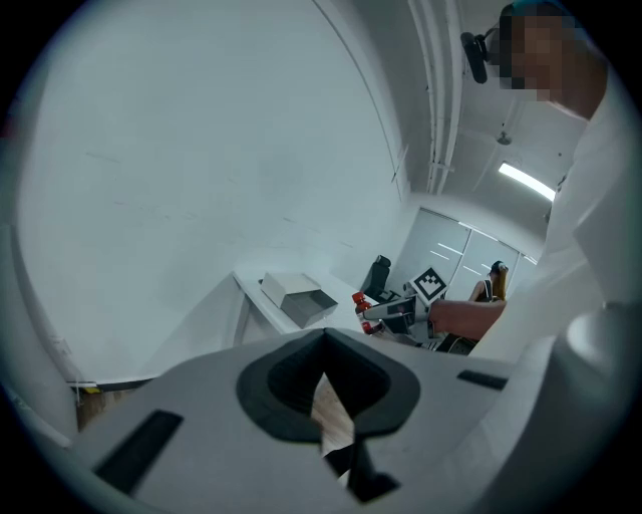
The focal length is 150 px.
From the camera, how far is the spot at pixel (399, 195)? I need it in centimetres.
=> 206.1
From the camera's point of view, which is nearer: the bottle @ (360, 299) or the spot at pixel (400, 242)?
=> bottle @ (360, 299)
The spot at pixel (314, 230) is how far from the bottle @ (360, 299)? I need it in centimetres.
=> 65.5
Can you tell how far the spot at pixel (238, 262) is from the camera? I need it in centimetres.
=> 61.8
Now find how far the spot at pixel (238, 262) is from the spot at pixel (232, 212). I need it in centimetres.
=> 22.4
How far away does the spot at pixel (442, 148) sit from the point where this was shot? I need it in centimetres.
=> 134.9
